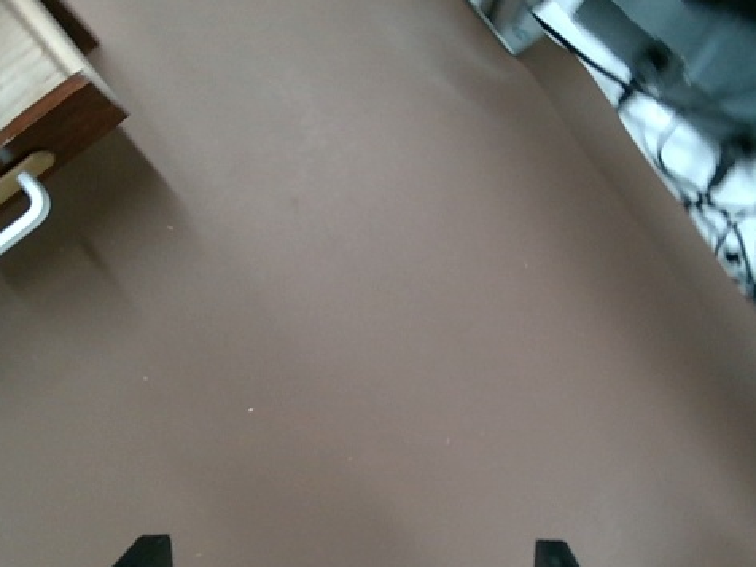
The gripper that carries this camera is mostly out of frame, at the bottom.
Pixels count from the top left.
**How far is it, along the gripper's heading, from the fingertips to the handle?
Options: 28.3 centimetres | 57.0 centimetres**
28.3 centimetres

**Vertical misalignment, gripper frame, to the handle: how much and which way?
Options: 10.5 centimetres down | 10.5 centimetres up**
10.5 centimetres up

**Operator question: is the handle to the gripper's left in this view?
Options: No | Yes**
Yes

